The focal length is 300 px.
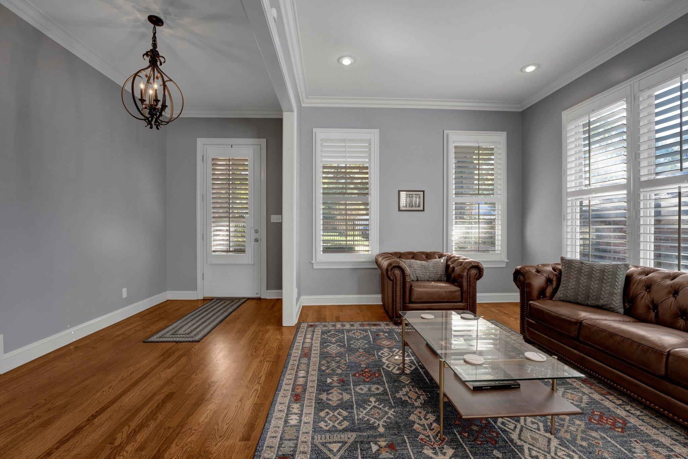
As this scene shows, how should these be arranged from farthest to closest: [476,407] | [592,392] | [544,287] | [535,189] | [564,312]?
1. [535,189]
2. [544,287]
3. [564,312]
4. [592,392]
5. [476,407]

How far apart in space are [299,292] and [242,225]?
147 cm

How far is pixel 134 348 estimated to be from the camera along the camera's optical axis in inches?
110

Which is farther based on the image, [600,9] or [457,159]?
[457,159]

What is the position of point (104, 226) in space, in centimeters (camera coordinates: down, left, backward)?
(-4, 270, -342)

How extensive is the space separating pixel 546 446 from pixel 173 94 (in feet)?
16.9

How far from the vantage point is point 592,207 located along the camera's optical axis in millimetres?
3281

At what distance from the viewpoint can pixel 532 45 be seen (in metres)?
3.04

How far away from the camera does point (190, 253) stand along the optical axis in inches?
184

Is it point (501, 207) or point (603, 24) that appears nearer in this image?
point (603, 24)

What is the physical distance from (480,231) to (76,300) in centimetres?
491

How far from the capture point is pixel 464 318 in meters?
2.39

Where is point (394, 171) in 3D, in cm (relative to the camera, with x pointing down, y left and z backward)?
(-83, -72, -437)

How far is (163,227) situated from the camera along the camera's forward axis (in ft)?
15.0

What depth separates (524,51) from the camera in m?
3.13

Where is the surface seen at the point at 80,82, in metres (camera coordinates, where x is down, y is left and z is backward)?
(-1.49, 2.67, -3.08)

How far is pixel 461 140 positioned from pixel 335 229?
88.2 inches

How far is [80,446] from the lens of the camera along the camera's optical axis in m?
1.56

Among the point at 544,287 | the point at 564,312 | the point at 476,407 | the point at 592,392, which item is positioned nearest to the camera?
the point at 476,407

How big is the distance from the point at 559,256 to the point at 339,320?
9.22 feet

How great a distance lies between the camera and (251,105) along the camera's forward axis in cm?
446

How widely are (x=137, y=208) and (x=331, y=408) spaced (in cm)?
367

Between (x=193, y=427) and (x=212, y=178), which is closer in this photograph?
(x=193, y=427)
